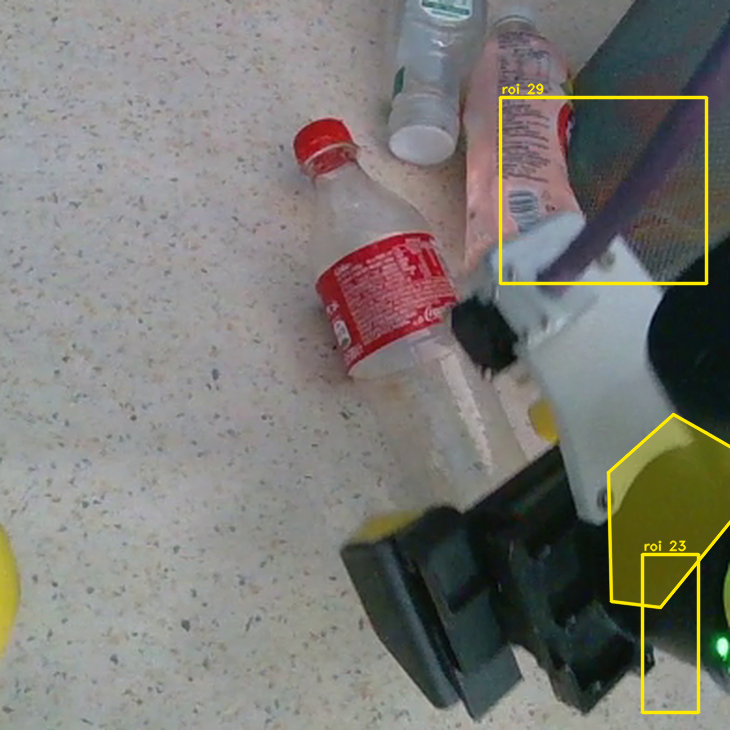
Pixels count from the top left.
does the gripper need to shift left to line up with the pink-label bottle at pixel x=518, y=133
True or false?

false

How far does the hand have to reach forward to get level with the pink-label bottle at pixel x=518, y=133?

33.7 centimeters

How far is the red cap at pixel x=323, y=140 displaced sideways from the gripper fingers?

2.4 centimeters left

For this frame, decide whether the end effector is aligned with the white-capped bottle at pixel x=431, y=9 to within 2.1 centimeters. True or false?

false

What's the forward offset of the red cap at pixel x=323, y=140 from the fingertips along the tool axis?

29.5 centimeters

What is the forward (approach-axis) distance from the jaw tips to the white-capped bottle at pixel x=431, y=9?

38.9 centimeters

